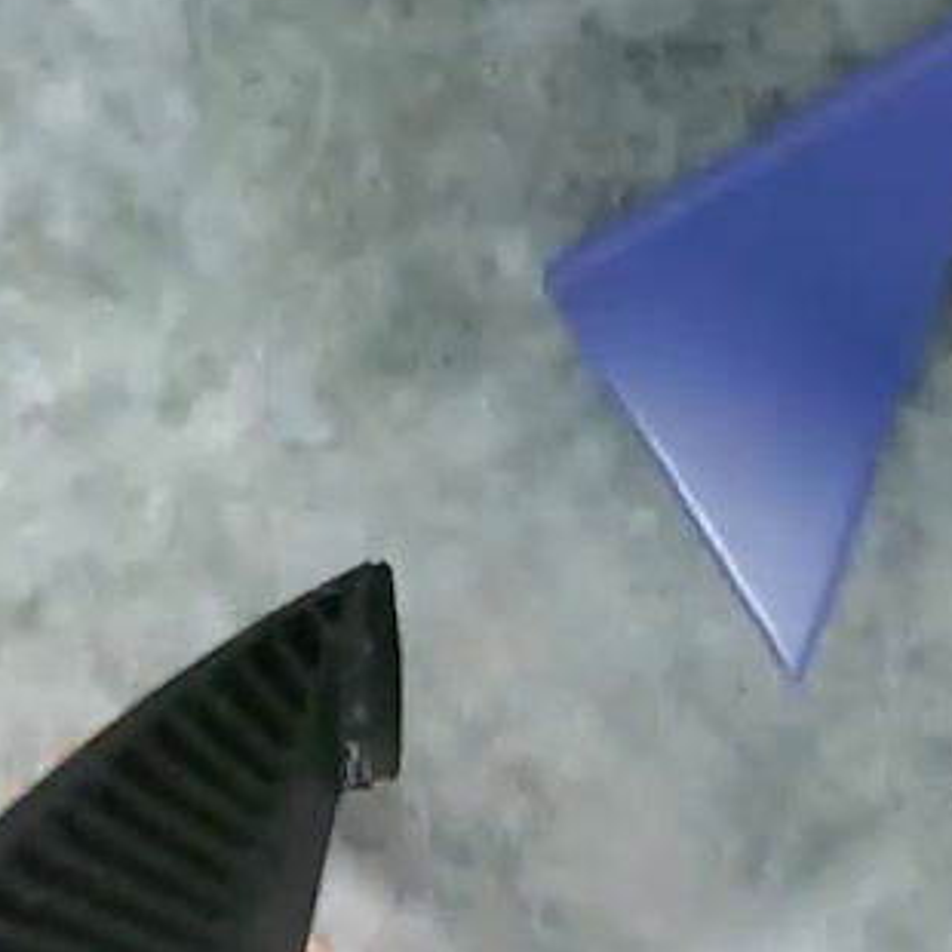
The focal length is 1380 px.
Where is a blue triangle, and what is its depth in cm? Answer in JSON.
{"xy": [750, 314], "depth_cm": 12.9}
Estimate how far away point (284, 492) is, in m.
0.15
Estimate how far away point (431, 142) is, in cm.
14.0
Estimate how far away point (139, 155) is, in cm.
14.7
